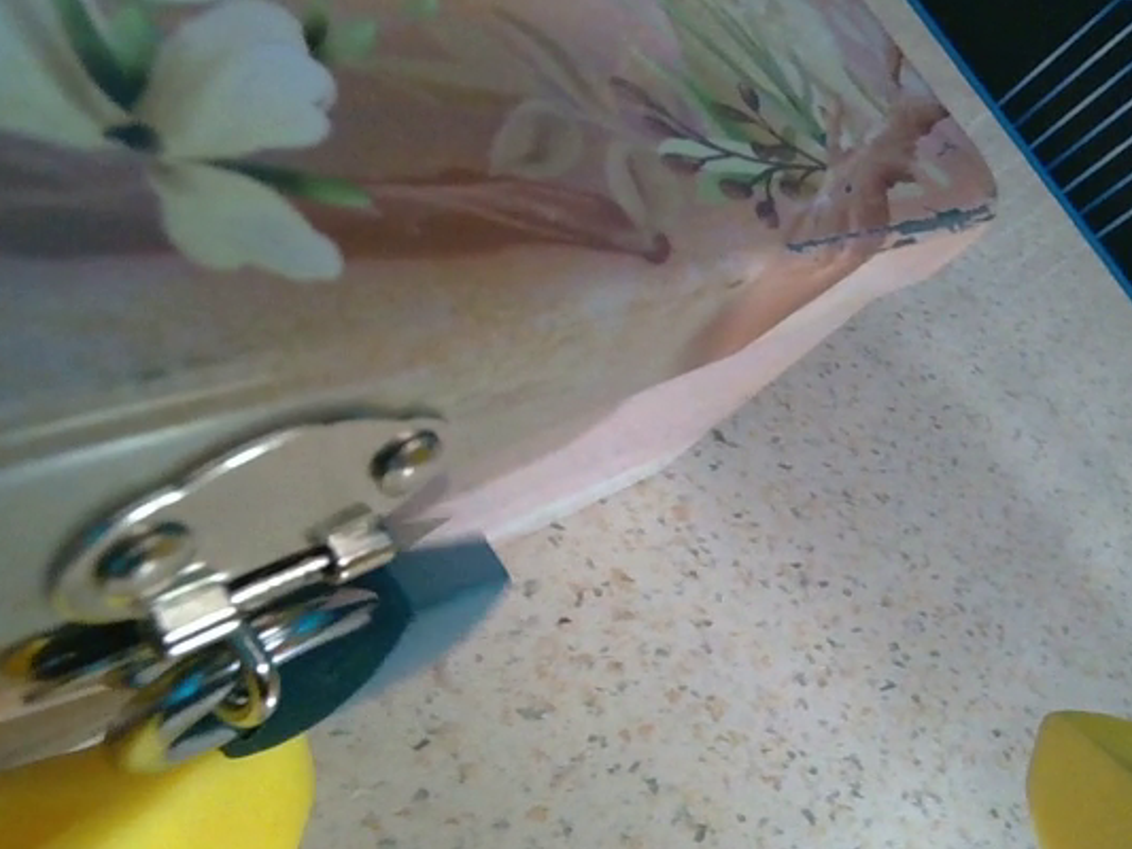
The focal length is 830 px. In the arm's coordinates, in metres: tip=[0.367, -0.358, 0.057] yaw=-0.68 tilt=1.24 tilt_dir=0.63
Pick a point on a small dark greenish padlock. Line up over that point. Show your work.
Small dark greenish padlock: pixel (313, 669)
Spot straight below the gripper: (498, 831)
Error right in the image: about -0.040 m
Error up in the image: about 0.000 m
Image right, in the arm's axes = (cos(yaw), sin(yaw)) = (cos(-0.68), sin(-0.68)) = (0.778, -0.629)
Image up, in the arm's axes = (-sin(yaw), cos(yaw)) = (0.629, 0.778)
Move = error right * image right + error up * image up = -0.040 * (0.778, -0.629) + 0.000 * (0.629, 0.778) = (-0.031, 0.025) m
New position = tip + move = (0.367, -0.358) + (-0.031, 0.025) = (0.336, -0.333) m
Distance to move = sqrt((-0.031)^2 + 0.025^2) = 0.040 m
Lined up to begin with (within 0.02 m)? 0.040 >= 0.02, so no
